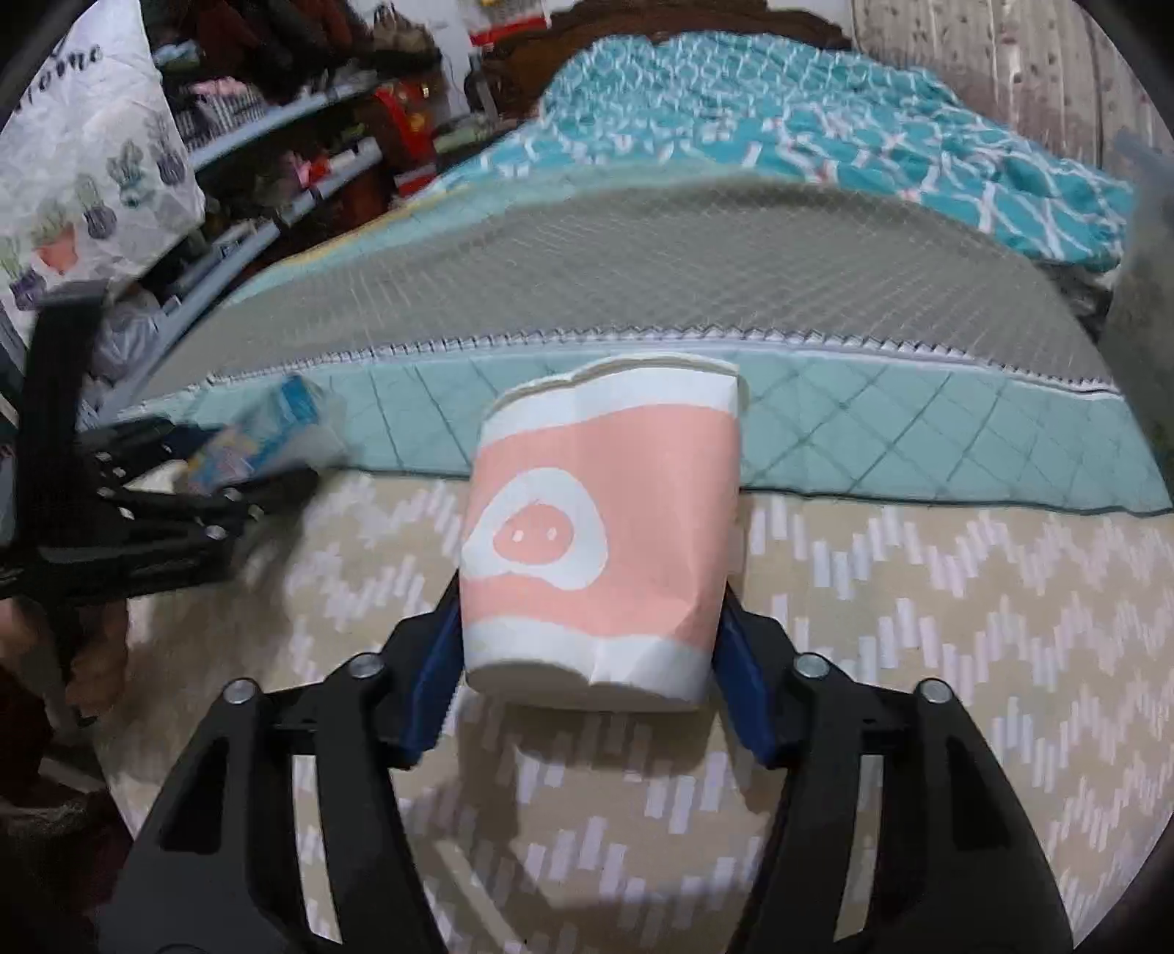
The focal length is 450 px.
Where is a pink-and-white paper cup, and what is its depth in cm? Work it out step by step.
Location: (605, 472)
Edges: (467, 512), (728, 543)
Span in the image = √((728 − 467)² + (543 − 512)²) = 263 px
Actual span ≈ 6.1 cm
Distance from the camera = focal length × actual span / span in the image = 450 × 6.1 / 263 = 10.4 cm
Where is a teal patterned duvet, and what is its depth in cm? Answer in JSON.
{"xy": [813, 127], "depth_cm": 47.0}
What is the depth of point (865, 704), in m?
0.06
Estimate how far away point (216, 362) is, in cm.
36.9
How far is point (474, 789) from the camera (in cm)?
10.3
